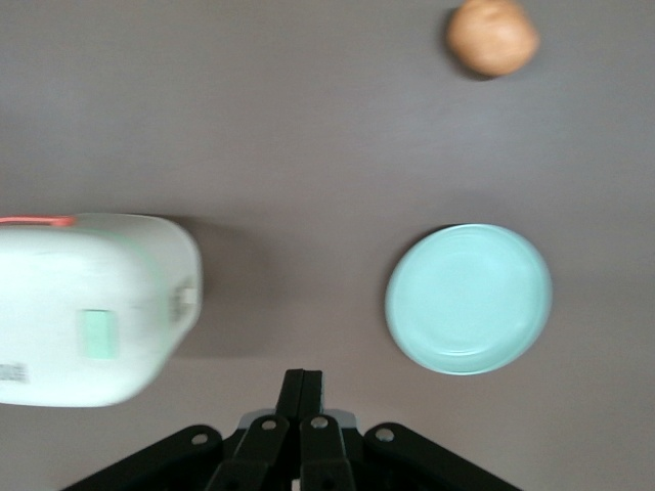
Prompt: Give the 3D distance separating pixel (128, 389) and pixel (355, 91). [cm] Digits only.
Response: 39.1

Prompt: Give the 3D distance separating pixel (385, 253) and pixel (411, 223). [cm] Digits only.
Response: 5.0

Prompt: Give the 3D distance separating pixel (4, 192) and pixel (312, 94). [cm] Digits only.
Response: 39.9

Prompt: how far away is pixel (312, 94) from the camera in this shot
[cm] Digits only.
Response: 46.3

